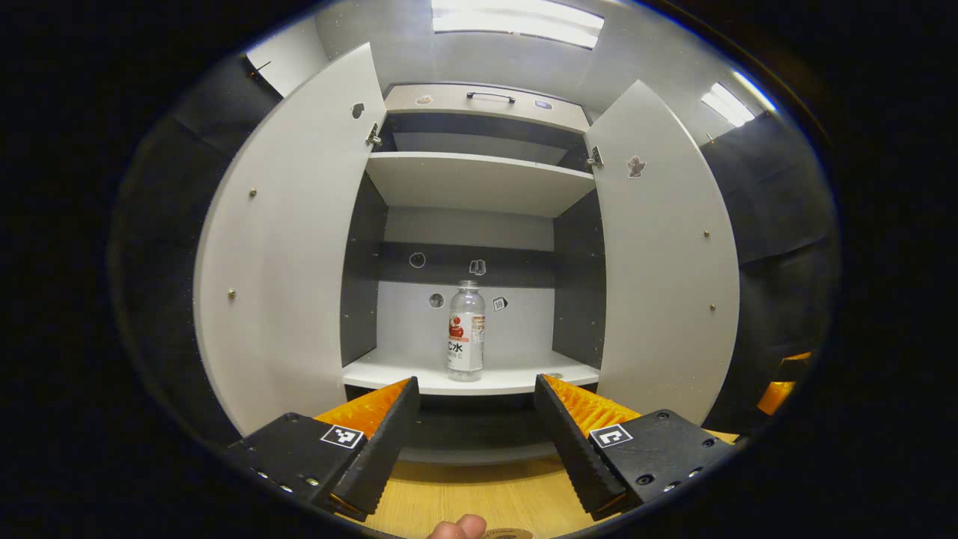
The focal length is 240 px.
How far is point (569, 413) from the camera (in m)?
0.095
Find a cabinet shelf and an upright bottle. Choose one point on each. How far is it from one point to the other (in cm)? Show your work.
Cabinet shelf: pixel (516, 378), depth ≈ 39.9 cm
Upright bottle: pixel (466, 331), depth ≈ 36.7 cm
Difference in the image plane ≈ 14.2 cm
Depth difference = 39.9 - 36.7 = 3.2 cm
Straight-line distance = √(difference in the image plane² + depth difference²) = √(14.2² + 3.2²) = 14.6 cm
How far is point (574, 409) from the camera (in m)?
0.098
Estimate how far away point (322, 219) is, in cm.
23.9
